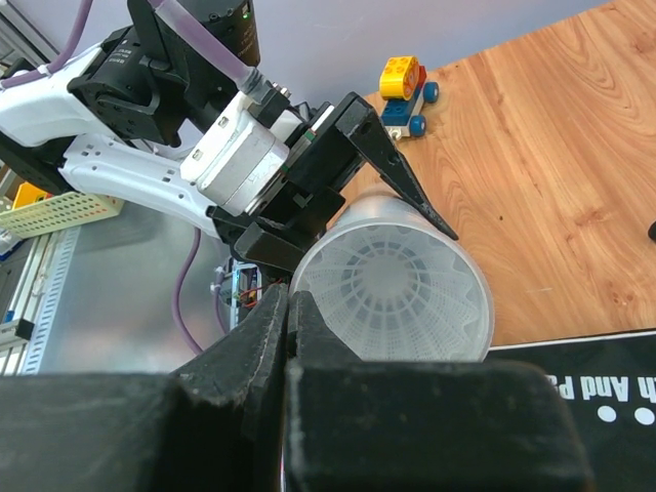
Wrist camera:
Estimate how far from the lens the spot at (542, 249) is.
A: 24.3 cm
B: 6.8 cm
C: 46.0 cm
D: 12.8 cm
C
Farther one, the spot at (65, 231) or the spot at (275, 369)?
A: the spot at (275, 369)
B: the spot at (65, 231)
B
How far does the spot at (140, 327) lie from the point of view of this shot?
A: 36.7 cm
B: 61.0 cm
B
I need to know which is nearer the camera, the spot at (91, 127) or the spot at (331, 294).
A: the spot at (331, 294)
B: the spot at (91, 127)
A
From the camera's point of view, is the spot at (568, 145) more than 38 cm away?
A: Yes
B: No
A
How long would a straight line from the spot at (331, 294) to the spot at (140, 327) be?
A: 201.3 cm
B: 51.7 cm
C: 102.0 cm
B
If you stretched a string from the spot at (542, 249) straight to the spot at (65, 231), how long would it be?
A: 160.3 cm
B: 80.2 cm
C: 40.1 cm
B
